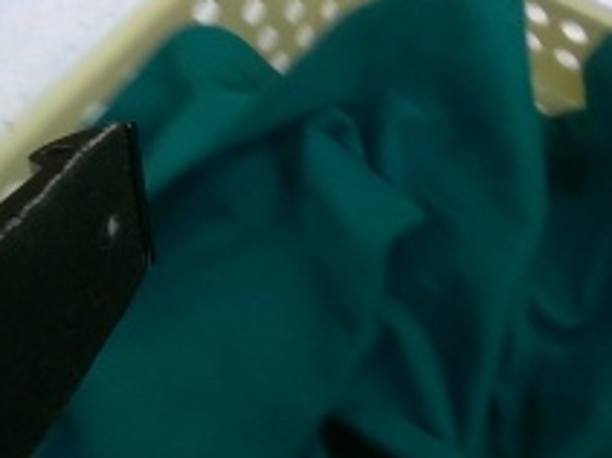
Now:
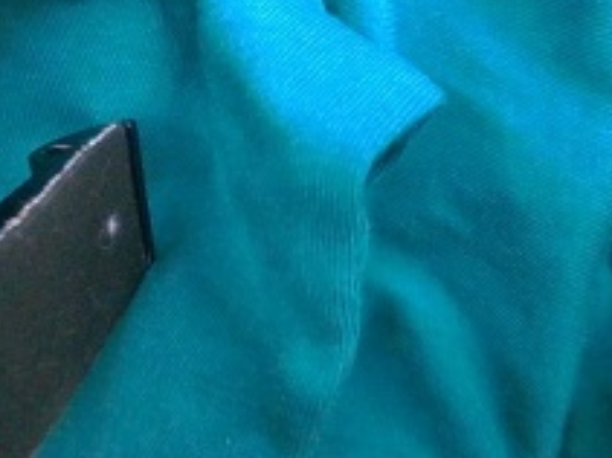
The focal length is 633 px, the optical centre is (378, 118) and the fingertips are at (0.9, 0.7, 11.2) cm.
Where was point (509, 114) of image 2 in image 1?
[464, 226]
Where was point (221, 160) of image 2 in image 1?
[309, 242]
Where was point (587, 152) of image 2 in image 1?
[506, 251]
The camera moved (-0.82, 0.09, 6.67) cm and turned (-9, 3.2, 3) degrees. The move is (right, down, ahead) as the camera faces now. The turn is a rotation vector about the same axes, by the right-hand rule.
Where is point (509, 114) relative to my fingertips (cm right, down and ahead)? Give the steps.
In image 1: (464, 226)
Lens distortion: small
Without the rotation = (464, 226) rotated by (9, -3.2, -3) degrees = (430, 122)
Shift in x = 430 - 509 = -79 px
Pixels from centre = 430 - 378 = 52 px
Depth = (focal length · move right - pixels from centre · move ahead) / shift = (633 · (-0.82) - 52 · 6.67) / (-79) = (-519.06 - 346.84) / (-79) = -865.9 / (-79) = 11.0 cm
Right of the camera = (x - centre x) · depth / focal length = (509 - 378) · 11.0 / 633 = 2.3 cm
Down from the camera = (y - centre y) · depth / focal length = (114 - 118) · 11.0 / 633 = -0.1 cm
Offset = (right, down, depth) - fingertips = (2.3, -0.1, 11.0) - (0.9, 0.7, 11.2) = (1.4, -0.8, -0.2) cm
Is that point where the fingertips would close? yes
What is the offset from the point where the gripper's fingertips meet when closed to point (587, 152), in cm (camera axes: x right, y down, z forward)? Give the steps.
In image 1: (506, 251)
Lens distortion: small
Without the rotation = (506, 251) rotated by (9, -3.2, -3) degrees = (471, 143)
Shift in x = 471 - 587 = -116 px
Pixels from centre = 471 - 378 = 93 px
Depth = (focal length · move right - pixels from centre · move ahead) / shift = (633 · (-0.82) - 93 · 6.67) / (-116) = (-519.06 - 620.31) / (-116) = -1139.37 / (-116) = 9.8 cm
Right of the camera = (x - centre x) · depth / focal length = (587 - 378) · 9.8 / 633 = 3.2 cm
Down from the camera = (y - centre y) · depth / focal length = (152 - 118) · 9.8 / 633 = 0.5 cm
Offset = (right, down, depth) - fingertips = (3.2, 0.5, 9.8) - (0.9, 0.7, 11.2) = (2.3, -0.2, -1.4) cm
Is that point where the fingertips would close? maybe
